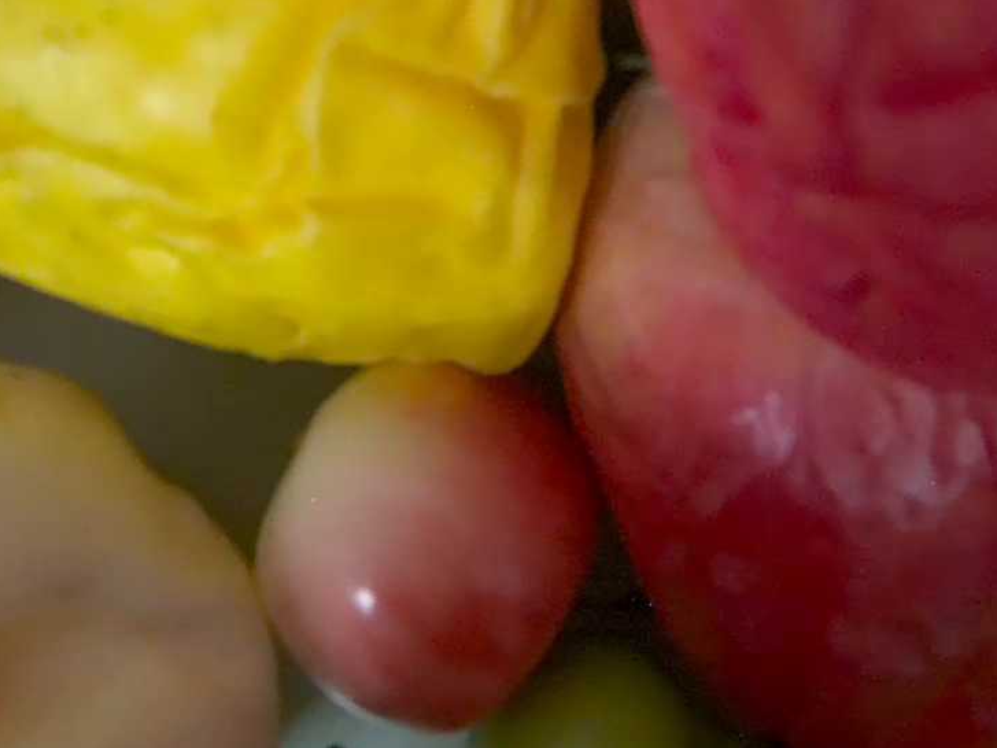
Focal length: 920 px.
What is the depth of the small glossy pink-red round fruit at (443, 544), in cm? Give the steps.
True size ~ 3.0 cm
Endpoints: (289, 467), (569, 607)
Size in the image = sqrt((569 - 289)**2 + (607 - 467)**2) = 313 px
Distance = focal length * true size / size in the image = 920 * 3.0 / 313 = 8.8 cm
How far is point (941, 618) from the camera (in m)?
0.08
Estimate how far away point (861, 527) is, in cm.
7.5
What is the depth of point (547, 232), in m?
0.07
